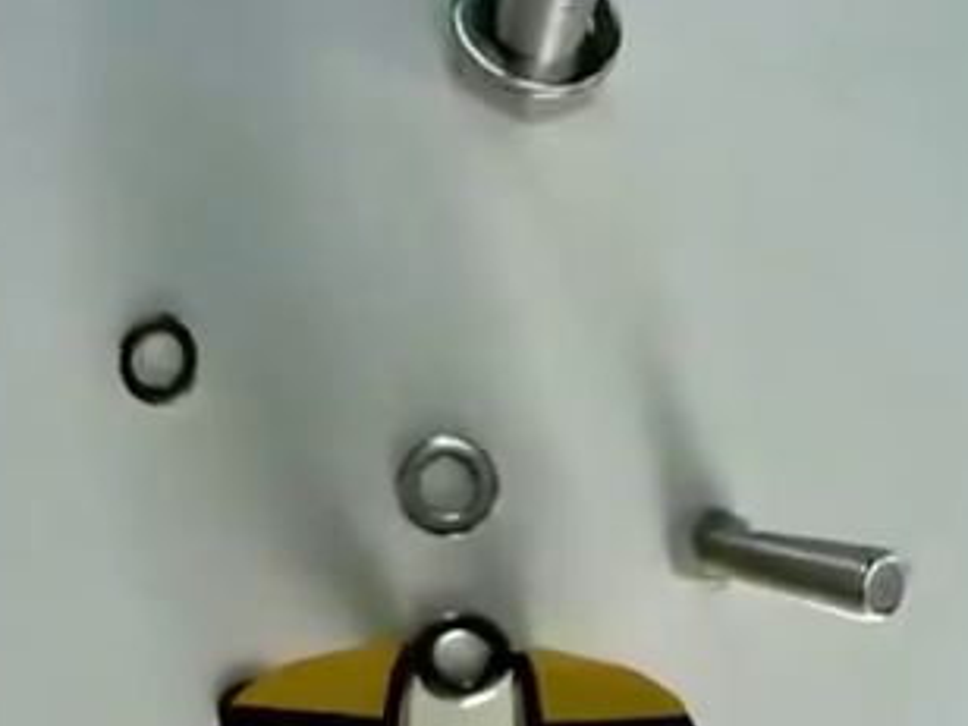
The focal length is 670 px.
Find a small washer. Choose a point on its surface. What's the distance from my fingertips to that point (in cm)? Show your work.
Where the fingertips would meet: pixel (452, 671), depth ≈ 12.5 cm
Small washer: pixel (447, 482), depth ≈ 12.6 cm
Ahead = object depth - fingertip depth = 12.6 - 12.5 = 0.1 cm
Right of the fingertips ≈ -0.1 cm
Down from the fingertips ≈ -4.0 cm
Straight-line distance = √(ahead² + right² + down²) = √(0.1² + (-0.1)² + (-4.0)²) = 4.0 cm
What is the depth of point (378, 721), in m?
0.081
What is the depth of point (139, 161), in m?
0.138
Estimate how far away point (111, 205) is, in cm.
13.6
